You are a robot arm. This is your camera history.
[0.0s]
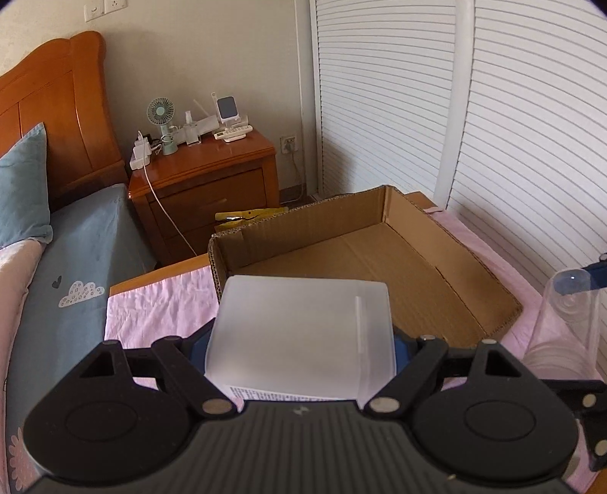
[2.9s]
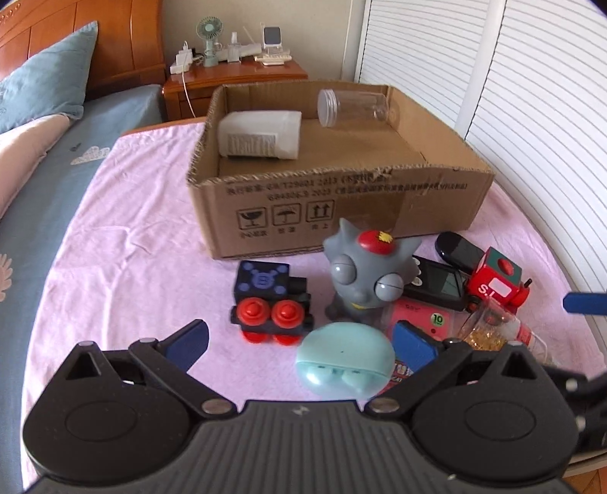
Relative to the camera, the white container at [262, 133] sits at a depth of 26.2 cm.
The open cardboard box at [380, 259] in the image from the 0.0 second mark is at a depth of 35.4 cm.
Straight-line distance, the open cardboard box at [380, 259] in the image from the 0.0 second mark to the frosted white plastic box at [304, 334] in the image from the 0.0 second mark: 26.0 cm.
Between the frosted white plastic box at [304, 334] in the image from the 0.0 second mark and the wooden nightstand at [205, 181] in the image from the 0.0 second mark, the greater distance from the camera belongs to the wooden nightstand.
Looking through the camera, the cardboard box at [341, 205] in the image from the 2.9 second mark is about 20.0 cm away.
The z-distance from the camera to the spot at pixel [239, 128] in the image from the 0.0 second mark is 91.4 cm.
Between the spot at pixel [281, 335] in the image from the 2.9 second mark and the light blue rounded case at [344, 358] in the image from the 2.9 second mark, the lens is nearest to the light blue rounded case at [344, 358] in the image from the 2.9 second mark.
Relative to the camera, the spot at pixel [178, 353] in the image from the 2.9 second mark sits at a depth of 9.8 cm.
